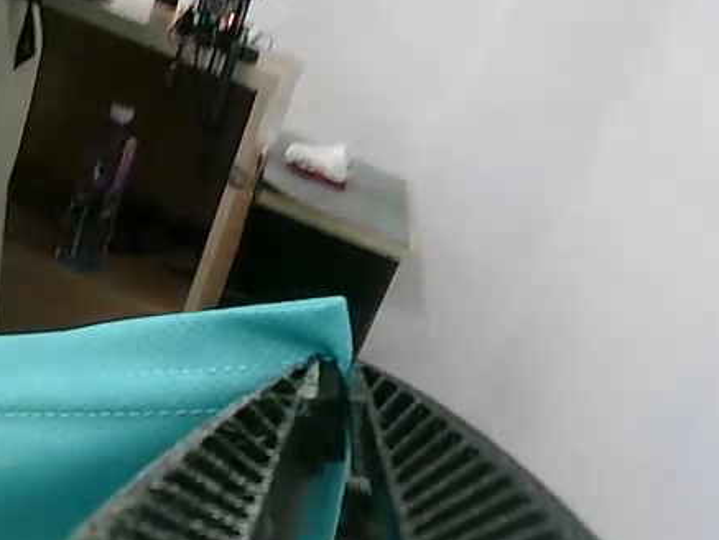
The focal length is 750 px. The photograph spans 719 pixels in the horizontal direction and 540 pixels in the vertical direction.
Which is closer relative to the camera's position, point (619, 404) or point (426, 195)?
point (619, 404)

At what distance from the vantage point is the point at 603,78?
1320 mm

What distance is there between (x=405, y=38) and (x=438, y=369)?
653 mm

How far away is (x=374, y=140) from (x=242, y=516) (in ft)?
4.599

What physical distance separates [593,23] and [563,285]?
0.468 m

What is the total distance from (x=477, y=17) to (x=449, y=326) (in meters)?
0.595

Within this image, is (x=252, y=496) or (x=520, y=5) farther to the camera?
(x=520, y=5)

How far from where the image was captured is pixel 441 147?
1.443 m

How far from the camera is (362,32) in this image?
1.403 meters

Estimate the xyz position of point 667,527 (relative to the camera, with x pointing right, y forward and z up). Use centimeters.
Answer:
(37.5, 91.5, -31.3)

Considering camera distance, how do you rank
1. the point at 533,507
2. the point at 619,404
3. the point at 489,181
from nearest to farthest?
the point at 533,507 < the point at 619,404 < the point at 489,181

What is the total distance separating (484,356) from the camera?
4.816 ft

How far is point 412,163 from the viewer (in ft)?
4.808

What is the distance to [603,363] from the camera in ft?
3.754

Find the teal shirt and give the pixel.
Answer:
(76,425)

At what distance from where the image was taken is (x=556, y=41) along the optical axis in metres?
1.335

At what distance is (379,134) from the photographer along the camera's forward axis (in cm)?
146.1

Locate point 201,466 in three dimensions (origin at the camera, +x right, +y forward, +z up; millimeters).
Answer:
(-21, 102, -26)
